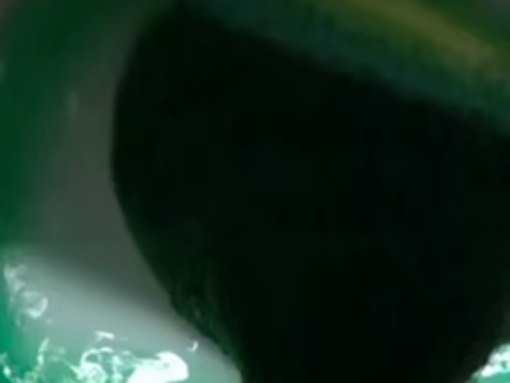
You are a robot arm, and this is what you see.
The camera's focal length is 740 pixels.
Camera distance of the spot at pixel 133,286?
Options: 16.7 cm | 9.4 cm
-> 9.4 cm
